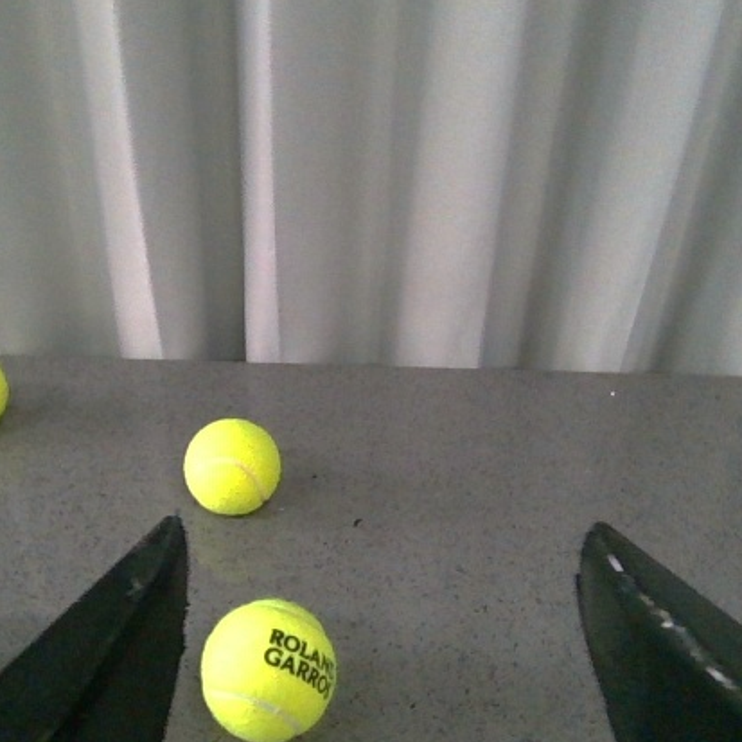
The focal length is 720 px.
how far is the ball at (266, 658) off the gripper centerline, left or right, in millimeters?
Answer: Around 30 millimeters left.
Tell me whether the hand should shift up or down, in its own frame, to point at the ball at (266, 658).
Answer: Move down.
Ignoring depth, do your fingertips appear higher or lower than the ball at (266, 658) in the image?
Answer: The fingertips are higher in the image.
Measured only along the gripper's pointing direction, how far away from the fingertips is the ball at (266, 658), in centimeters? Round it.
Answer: 15 centimeters from the fingertips.
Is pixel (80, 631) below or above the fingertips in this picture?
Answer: Pixel (80, 631) appears below the fingertips in the picture.
